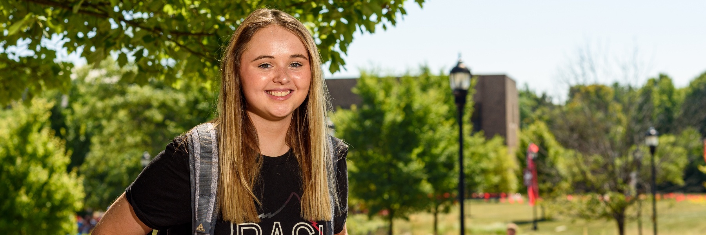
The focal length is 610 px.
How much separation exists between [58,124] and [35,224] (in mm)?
31990

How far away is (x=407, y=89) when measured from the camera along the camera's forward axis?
85.7 feet

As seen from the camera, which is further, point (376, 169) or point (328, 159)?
point (376, 169)

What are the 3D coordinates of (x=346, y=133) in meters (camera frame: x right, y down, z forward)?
(-0.29, 0.68, 25.39)

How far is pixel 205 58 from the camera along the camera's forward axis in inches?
221

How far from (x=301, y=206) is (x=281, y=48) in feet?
1.75

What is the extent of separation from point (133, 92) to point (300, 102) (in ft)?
91.1

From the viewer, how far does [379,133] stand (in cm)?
2464

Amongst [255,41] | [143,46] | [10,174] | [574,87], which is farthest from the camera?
[574,87]

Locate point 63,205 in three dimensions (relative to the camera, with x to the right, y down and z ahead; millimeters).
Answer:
(-6813, 2071, 14242)

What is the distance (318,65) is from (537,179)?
34952 millimetres

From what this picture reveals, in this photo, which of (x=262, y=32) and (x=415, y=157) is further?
(x=415, y=157)

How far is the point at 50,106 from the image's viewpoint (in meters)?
15.3

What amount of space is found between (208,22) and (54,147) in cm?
1233

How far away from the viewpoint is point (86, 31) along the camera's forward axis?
211 inches

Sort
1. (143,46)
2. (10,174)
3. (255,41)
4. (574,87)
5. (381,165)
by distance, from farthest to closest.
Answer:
(381,165), (574,87), (10,174), (143,46), (255,41)

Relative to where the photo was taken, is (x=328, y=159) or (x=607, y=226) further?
(x=607, y=226)

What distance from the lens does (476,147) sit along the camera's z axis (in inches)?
1373

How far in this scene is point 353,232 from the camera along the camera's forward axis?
2255 cm

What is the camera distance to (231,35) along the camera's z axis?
7.41ft

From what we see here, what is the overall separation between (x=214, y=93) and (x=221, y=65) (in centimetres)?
31

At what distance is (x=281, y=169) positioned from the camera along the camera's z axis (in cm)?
207

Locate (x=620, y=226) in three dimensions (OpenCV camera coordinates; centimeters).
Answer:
(714, 292, 1617)
